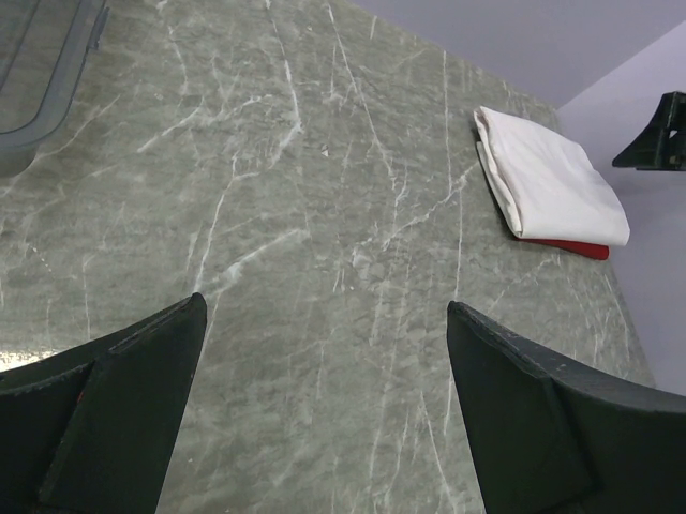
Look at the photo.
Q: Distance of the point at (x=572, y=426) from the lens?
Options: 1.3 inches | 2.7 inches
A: 2.7 inches
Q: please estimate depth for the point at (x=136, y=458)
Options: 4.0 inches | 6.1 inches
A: 4.0 inches
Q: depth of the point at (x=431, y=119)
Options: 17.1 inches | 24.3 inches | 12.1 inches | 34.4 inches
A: 24.3 inches
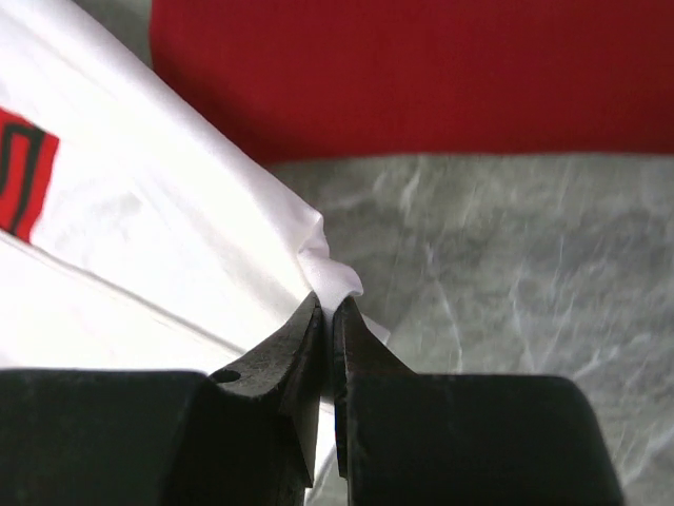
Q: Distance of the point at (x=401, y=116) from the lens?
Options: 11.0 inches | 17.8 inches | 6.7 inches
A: 6.7 inches
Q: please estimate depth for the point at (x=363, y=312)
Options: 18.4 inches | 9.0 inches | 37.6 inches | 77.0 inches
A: 9.0 inches
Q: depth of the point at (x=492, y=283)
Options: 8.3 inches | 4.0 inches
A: 8.3 inches
